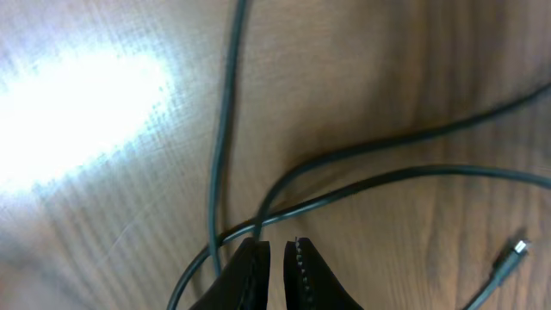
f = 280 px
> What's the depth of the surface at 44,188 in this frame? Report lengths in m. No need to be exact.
about 0.13 m
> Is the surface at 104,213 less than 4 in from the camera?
no
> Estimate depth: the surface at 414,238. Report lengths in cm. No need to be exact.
about 15 cm
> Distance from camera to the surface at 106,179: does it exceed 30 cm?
no
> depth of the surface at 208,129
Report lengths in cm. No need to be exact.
about 13 cm
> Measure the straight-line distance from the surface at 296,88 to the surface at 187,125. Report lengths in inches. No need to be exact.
about 2 in
